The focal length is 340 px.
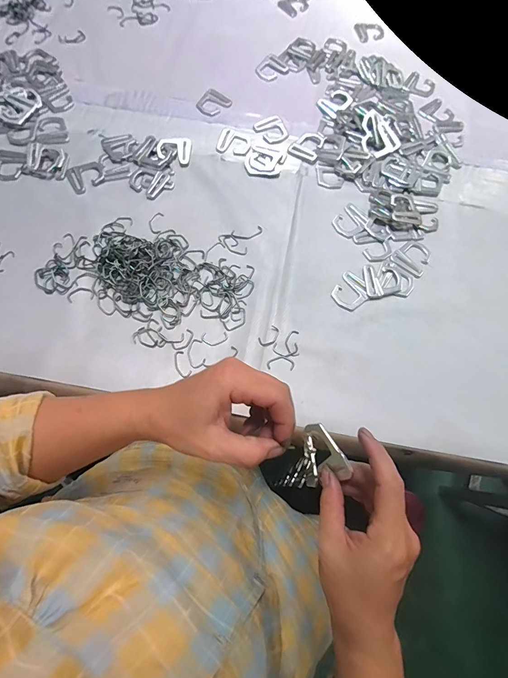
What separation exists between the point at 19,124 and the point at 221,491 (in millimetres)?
625

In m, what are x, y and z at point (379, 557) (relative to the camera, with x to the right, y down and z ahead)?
(0.082, 0.143, 0.222)

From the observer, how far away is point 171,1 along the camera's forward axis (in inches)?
25.56

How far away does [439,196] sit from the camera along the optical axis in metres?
0.52

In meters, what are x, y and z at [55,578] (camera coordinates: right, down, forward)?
(-0.109, 0.131, 0.188)

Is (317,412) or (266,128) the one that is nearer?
(317,412)

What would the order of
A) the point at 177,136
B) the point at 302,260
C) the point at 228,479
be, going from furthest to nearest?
the point at 177,136, the point at 302,260, the point at 228,479

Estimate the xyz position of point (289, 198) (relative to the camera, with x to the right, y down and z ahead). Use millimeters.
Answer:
(53, -210, 509)

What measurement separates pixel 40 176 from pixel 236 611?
1.957ft

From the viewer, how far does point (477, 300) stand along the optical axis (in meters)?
0.46

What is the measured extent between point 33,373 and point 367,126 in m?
0.59

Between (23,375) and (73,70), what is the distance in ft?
1.74

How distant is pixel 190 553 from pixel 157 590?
0.07m

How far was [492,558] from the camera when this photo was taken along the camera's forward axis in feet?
3.59

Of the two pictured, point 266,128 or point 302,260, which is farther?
point 266,128

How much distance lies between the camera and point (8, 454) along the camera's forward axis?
256mm

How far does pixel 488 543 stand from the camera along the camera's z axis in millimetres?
1119

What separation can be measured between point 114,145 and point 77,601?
57.1 cm

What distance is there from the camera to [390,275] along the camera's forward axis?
1.534ft

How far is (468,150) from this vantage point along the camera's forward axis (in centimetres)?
54.4

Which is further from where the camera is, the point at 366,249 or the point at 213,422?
the point at 366,249

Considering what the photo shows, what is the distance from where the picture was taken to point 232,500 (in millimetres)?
379

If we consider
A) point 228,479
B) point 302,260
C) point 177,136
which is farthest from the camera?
point 177,136
